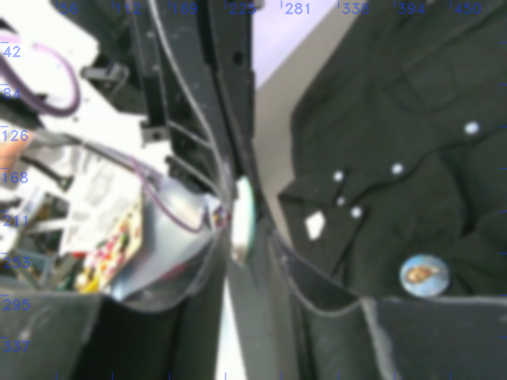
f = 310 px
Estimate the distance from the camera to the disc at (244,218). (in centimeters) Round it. 13 centimetres
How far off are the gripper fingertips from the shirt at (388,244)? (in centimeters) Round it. 24 centimetres
